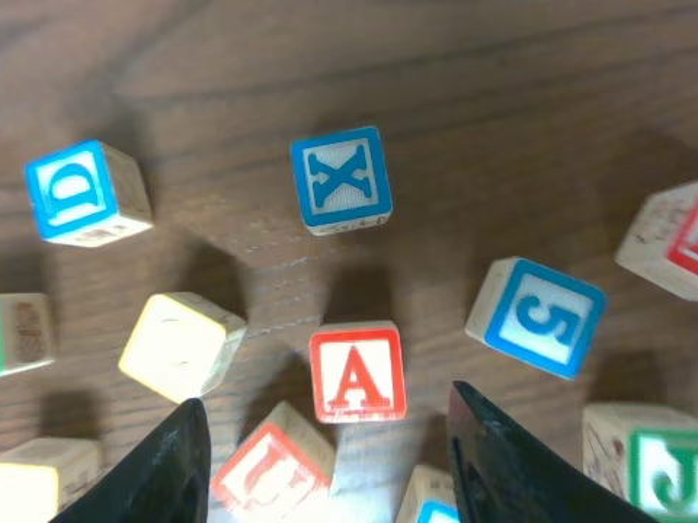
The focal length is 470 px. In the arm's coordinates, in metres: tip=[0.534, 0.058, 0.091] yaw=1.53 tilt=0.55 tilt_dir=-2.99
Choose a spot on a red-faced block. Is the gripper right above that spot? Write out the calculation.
Red-faced block: pixel (355, 350)
Where the gripper would land: (334, 386)
Gap right in the image ~ 0.007 m
Gap up in the image ~ 0.012 m
Image right, in the arm's axes = (cos(yaw), sin(yaw)) = (cos(1.53), sin(1.53)) = (0.041, 0.999)
Image up, in the arm's axes = (-sin(yaw), cos(yaw)) = (-0.999, 0.041)
Move = gap right * image right + gap up * image up = 0.007 * (0.041, 0.999) + 0.012 * (-0.999, 0.041) = (-0.012, 0.007) m
Target = tip + move = (0.534, 0.058) + (-0.012, 0.007) = (0.522, 0.065) m
Distance to move = sqrt((-0.012)**2 + 0.007**2) = 0.014 m
Lined up (within 0.02 m)? 0.014 < 0.02, so yes
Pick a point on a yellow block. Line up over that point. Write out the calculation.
Yellow block: pixel (188, 334)
Where the gripper would land: (334, 386)
Gap right in the image ~ -0.050 m
Gap up in the image ~ 0.017 m
Image right, in the arm's axes = (cos(yaw), sin(yaw)) = (cos(1.53), sin(1.53)) = (0.041, 0.999)
Image up, in the arm's axes = (-sin(yaw), cos(yaw)) = (-0.999, 0.041)
Move = gap right * image right + gap up * image up = -0.050 * (0.041, 0.999) + 0.017 * (-0.999, 0.041) = (-0.019, -0.049) m
Target = tip + move = (0.534, 0.058) + (-0.019, -0.049) = (0.515, 0.009) m
Distance to move = sqrt((-0.019)**2 + (-0.049)**2) = 0.053 m
Lined up before the move (within 0.02 m)? 0.053 >= 0.02, so no
